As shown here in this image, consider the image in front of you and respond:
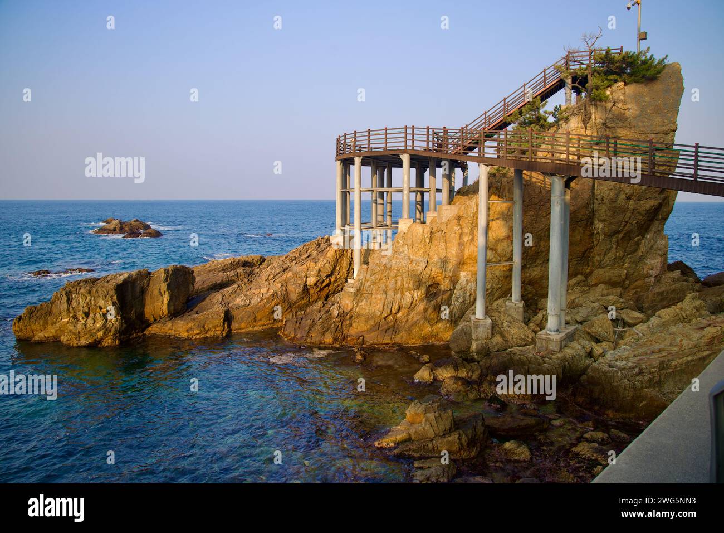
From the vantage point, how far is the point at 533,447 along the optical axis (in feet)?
51.8

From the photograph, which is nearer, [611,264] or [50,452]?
[50,452]

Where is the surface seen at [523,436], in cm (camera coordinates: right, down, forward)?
(525, 550, 1645)

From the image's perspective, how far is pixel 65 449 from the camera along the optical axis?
1731 cm

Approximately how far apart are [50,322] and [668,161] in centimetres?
3438

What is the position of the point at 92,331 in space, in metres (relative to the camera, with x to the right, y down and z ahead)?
(-15.00, 3.61, 28.20)

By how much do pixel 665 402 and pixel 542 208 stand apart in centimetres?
1332

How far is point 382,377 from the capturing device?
74.2 feet

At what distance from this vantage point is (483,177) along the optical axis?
2442 centimetres

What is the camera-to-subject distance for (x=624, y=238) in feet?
90.3

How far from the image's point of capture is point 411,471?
14656mm

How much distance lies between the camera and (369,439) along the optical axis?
16.9m

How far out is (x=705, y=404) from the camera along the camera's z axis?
9.23 meters

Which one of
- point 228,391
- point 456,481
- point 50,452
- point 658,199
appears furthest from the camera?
point 658,199

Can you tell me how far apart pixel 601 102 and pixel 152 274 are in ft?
92.1

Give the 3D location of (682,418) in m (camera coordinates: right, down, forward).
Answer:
(5.63, 2.67, 8.91)

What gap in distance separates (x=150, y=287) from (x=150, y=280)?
51 centimetres

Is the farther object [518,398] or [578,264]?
[578,264]

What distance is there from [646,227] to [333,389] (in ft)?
63.0

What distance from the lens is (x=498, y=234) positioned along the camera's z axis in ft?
89.7

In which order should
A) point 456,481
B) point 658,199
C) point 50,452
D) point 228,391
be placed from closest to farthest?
1. point 456,481
2. point 50,452
3. point 228,391
4. point 658,199

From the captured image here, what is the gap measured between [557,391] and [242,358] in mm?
15042
